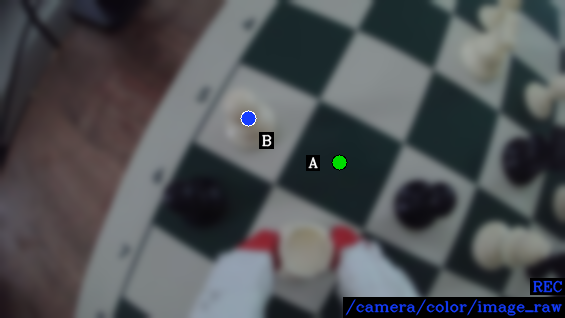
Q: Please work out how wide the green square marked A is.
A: approximately 3.7cm
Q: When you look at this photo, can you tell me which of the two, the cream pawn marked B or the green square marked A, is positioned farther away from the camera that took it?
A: the green square
